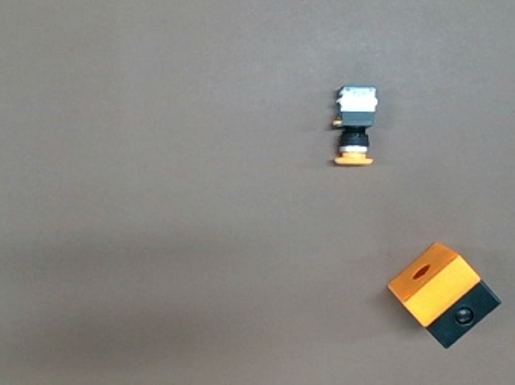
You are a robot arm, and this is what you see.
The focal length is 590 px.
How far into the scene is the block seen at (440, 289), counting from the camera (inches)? About 22.3 inches.
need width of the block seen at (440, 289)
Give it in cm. About 8.7 centimetres.
